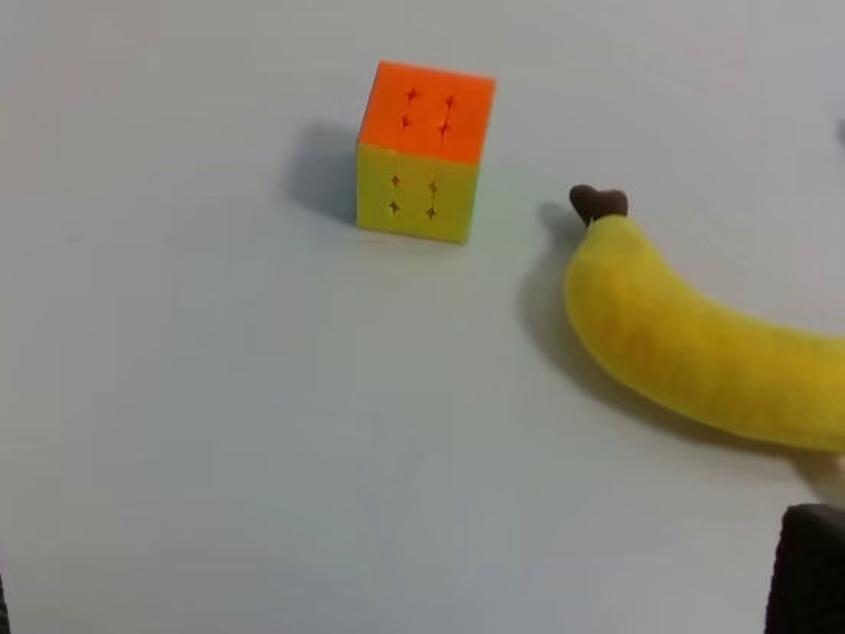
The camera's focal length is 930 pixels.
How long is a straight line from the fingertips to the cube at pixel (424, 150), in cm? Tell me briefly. 31.3 centimetres, roughly.
